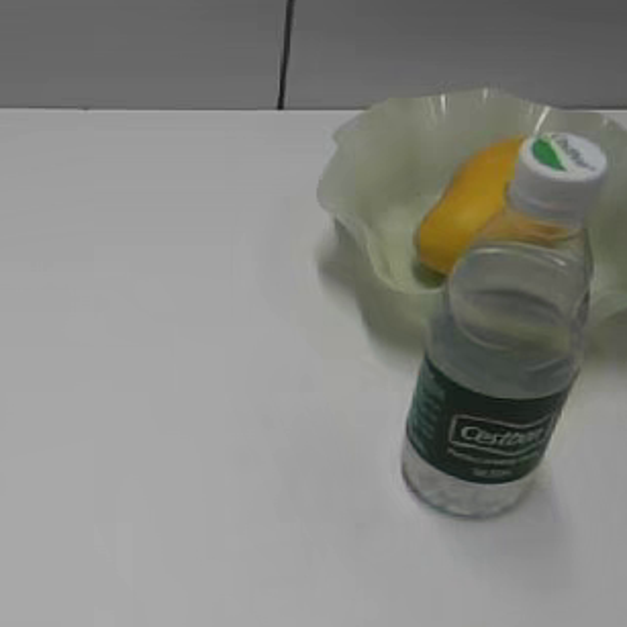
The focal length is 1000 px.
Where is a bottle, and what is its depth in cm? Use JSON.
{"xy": [503, 352], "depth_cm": 38.8}
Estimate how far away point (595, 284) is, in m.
0.578
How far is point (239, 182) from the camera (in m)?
0.638
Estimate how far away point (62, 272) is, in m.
0.565
